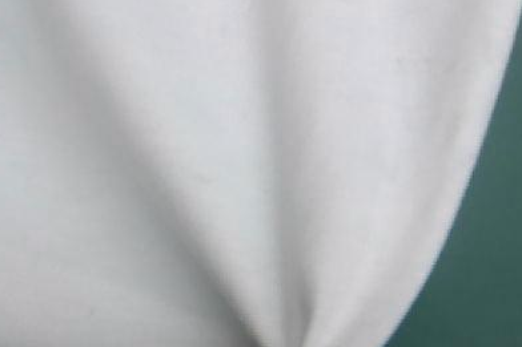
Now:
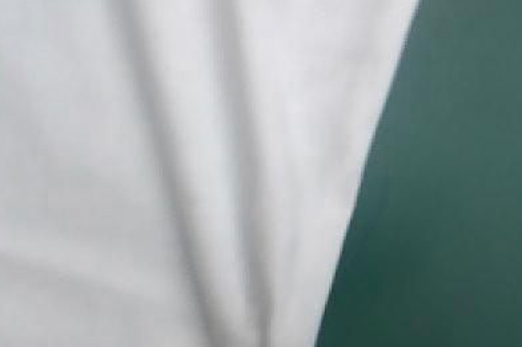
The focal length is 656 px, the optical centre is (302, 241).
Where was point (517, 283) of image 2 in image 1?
out of view
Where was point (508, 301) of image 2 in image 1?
out of view
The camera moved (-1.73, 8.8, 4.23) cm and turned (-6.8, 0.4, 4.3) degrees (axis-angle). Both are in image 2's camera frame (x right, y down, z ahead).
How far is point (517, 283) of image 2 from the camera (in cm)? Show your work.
Same point in image 1: out of view, so can't triangulate
Estimated depth ≈ 20.3 cm
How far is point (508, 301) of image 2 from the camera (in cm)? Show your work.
Same point in image 1: out of view, so can't triangulate
Estimated depth ≈ 20.3 cm
